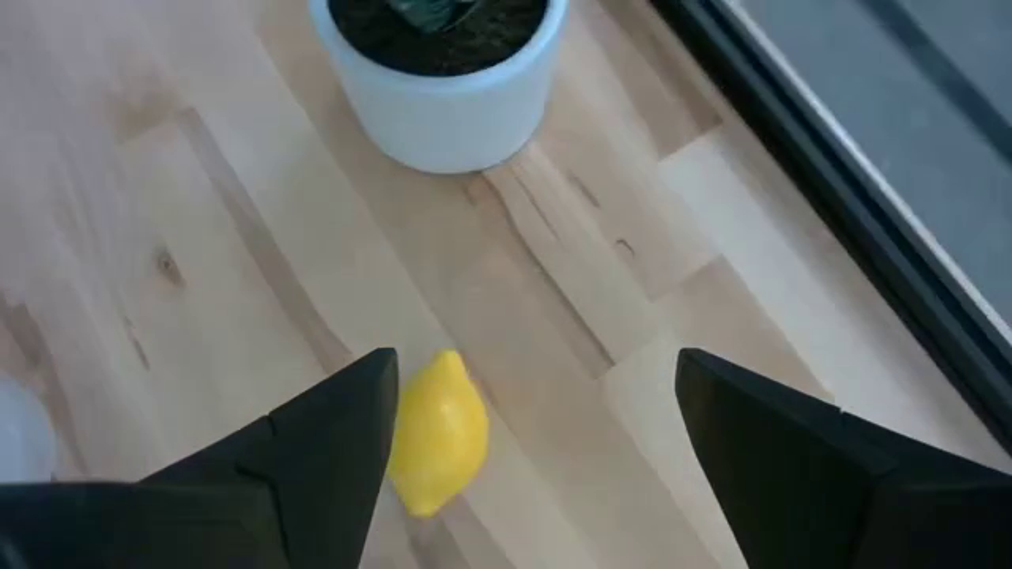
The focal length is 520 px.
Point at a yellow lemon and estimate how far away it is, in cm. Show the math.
Position in the image: (440, 432)
Endpoints: (429, 516), (453, 352)
Span in pixels = sqrt((453 - 429)^2 + (516 - 352)^2) = 166 px
Actual span ≈ 6.4 cm
Distance = focal length * actual span / span in pixels = 520 * 6.4 / 166 = 20.0 cm
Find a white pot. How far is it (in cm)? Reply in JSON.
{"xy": [448, 124], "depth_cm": 20.4}
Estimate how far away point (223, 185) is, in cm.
24.9
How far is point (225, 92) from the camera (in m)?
0.259
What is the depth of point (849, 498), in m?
0.062
